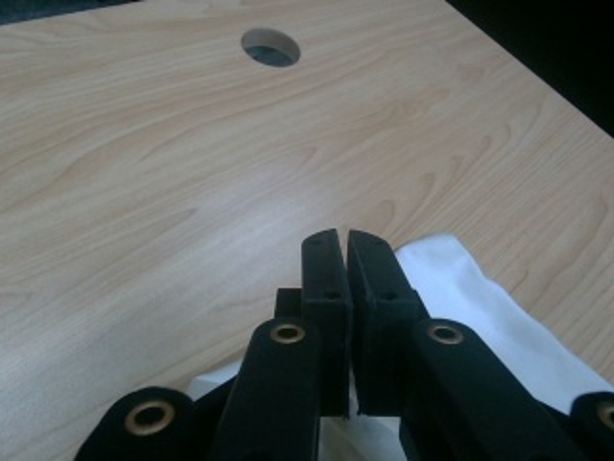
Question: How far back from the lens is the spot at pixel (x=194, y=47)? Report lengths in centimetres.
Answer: I'd estimate 31.8 cm.

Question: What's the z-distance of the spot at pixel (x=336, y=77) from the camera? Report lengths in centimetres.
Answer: I'd say 34.4 cm.

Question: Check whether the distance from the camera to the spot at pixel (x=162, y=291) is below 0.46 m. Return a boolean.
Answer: True

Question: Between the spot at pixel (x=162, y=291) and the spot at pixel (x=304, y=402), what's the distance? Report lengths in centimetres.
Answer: Estimated: 17.3 cm.

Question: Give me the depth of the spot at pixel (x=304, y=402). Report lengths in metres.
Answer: About 0.057 m.

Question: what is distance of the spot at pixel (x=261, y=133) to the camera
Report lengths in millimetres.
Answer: Estimated at 289 mm.

